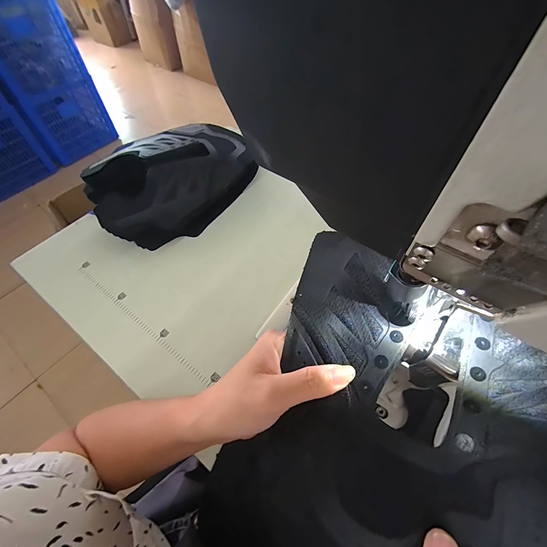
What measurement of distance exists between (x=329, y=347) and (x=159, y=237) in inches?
14.99

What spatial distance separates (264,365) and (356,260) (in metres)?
0.11

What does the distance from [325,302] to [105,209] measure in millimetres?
384

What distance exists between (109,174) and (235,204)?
219 millimetres

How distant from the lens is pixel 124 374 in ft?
1.20

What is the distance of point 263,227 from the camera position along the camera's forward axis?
50.8 cm

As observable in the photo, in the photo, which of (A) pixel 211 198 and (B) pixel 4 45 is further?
(B) pixel 4 45

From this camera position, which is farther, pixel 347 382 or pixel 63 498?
pixel 63 498

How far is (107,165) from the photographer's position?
0.48 metres

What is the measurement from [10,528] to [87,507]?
56 millimetres

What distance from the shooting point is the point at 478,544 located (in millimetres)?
149

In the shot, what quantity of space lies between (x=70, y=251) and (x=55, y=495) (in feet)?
1.29

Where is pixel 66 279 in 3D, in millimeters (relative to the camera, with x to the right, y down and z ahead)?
(-334, 9, 448)

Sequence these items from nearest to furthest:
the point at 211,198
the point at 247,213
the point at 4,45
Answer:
the point at 211,198, the point at 247,213, the point at 4,45

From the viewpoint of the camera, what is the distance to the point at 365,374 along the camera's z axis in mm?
185

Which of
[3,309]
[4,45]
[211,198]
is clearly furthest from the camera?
[4,45]

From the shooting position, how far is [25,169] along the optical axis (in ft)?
5.99

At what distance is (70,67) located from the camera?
1864 millimetres

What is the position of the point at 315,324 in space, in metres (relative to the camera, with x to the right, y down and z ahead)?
(0.031, 0.037, 0.204)

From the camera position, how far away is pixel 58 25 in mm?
1776

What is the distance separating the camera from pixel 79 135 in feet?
6.82

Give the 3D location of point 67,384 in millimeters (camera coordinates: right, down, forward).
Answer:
(-826, 445, 1114)

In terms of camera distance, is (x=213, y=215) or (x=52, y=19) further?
(x=52, y=19)
